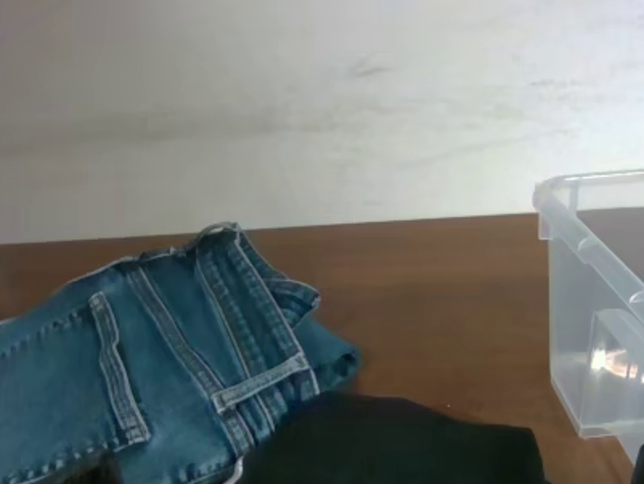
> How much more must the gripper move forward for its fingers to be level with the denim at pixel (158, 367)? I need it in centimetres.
20.7 centimetres along the approach axis.
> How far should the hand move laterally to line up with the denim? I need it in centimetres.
I'd say 14.4 centimetres left.
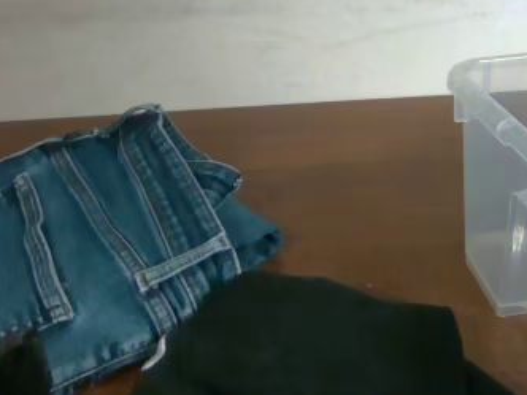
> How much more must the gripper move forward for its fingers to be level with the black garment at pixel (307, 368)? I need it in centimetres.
11.2 centimetres along the approach axis.
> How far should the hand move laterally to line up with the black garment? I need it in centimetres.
I'd say 0.2 centimetres right.
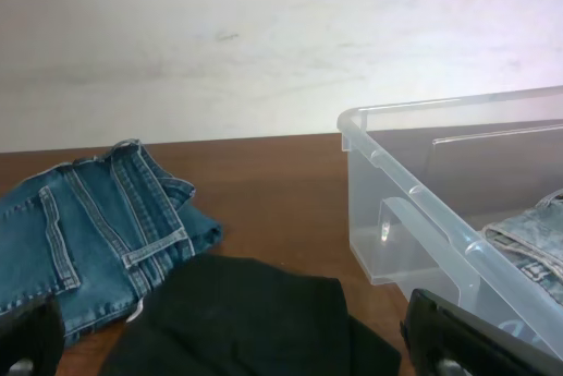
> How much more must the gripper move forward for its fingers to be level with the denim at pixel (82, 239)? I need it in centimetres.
20.5 centimetres along the approach axis.
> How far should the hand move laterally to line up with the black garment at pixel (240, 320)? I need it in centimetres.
I'd say 0.2 centimetres right.
